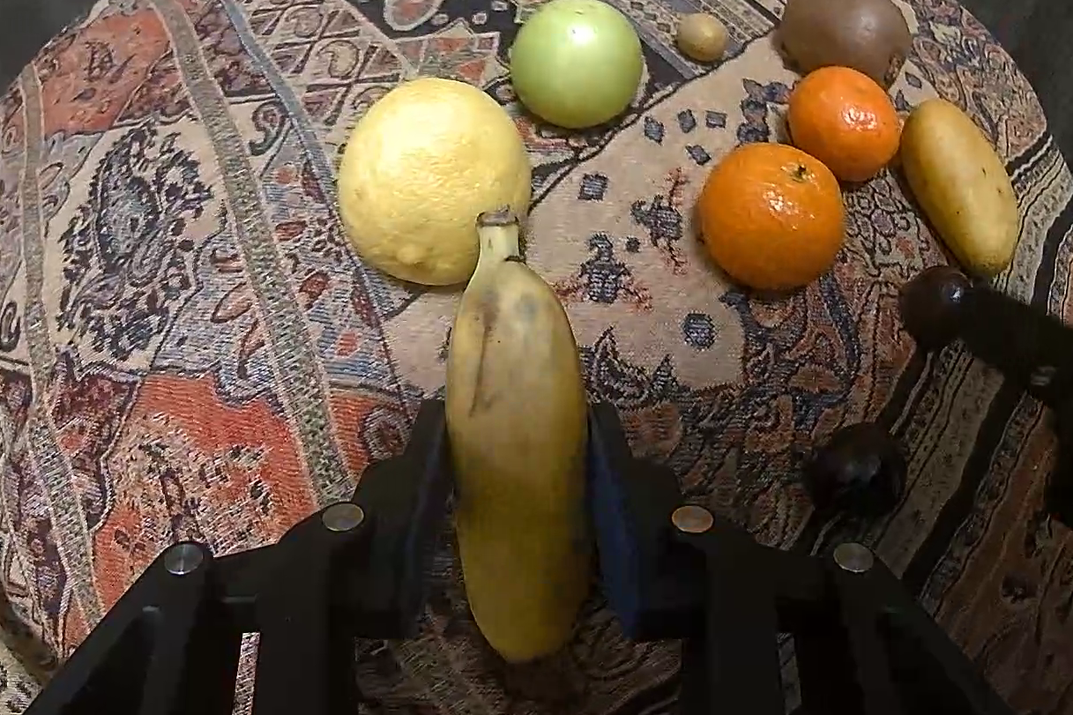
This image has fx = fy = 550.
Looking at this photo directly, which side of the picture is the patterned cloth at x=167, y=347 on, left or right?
left
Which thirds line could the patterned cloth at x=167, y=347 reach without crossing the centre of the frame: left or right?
left
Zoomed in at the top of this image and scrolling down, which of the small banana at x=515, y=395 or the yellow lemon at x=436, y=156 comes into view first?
the yellow lemon
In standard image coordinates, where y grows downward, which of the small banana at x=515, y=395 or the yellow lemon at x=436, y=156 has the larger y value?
the small banana
